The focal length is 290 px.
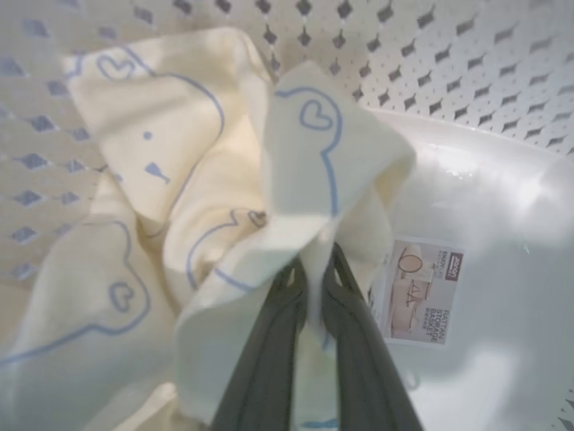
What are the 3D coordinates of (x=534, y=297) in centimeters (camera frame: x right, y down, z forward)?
(12.8, 4.3, 13.7)

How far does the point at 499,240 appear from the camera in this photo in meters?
0.149

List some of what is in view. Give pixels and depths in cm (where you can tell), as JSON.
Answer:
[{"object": "clothes", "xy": [174, 179]}, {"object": "label sticker", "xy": [423, 293], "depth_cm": 16.4}]

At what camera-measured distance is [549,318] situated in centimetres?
13.1

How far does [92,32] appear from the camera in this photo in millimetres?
104

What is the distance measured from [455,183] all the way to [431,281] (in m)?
0.058

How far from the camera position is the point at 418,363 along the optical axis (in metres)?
0.169

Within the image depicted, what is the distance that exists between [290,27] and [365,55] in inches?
1.28

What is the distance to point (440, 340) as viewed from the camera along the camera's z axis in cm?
16.6

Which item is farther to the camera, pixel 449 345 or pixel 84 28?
pixel 449 345

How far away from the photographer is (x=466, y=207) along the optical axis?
154mm

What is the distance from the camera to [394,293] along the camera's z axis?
6.45 inches

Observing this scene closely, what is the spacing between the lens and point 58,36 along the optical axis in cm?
10.4

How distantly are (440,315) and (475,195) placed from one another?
7.3cm

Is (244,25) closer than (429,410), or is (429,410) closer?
(244,25)

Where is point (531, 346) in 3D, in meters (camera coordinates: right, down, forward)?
(0.126, 0.068, 0.137)

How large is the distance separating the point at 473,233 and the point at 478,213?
0.012 m
